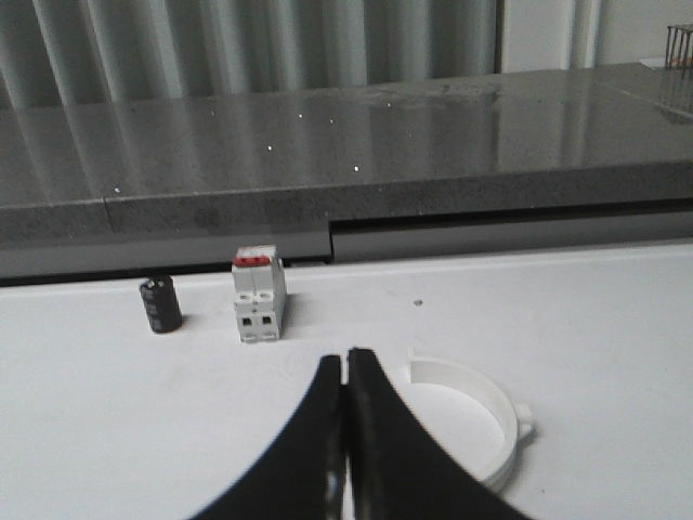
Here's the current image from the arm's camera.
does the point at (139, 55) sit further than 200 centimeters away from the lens No
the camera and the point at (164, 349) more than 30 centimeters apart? Yes
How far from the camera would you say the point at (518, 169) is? 53.9 centimeters
